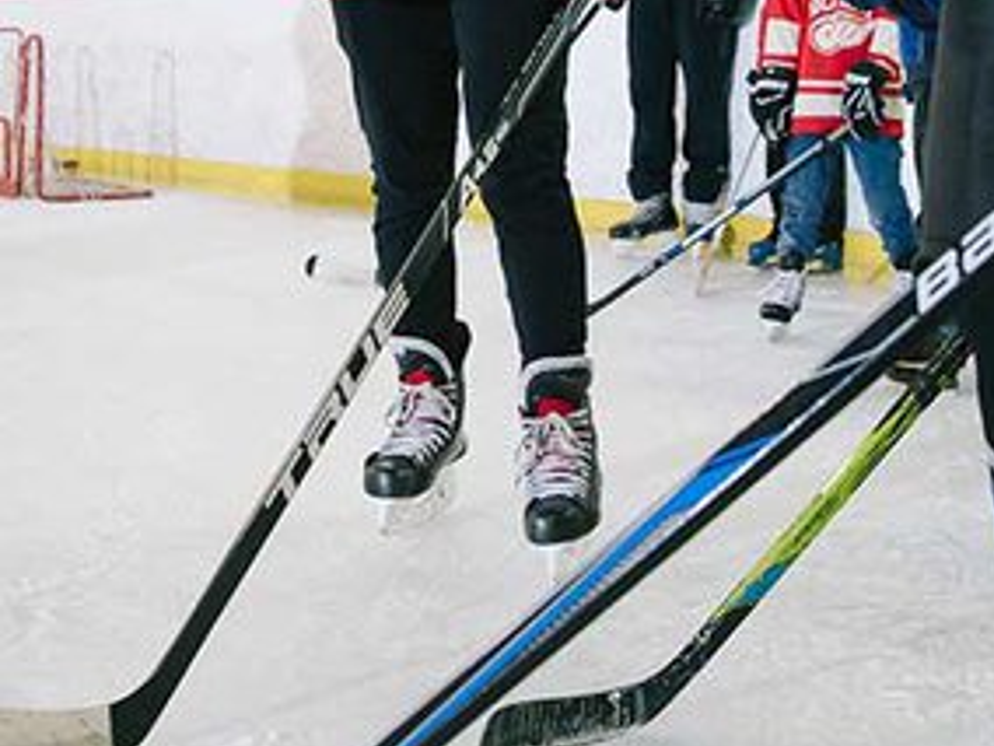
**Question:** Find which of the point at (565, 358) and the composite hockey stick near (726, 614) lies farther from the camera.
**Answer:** point at (565, 358)

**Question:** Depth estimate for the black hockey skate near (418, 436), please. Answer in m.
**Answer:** 3.86

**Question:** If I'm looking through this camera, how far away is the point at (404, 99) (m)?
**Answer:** 3.93

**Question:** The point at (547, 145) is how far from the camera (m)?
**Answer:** 3.85

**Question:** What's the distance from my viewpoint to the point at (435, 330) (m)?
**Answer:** 3.92

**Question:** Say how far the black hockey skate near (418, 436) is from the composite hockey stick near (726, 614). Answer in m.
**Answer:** 0.88

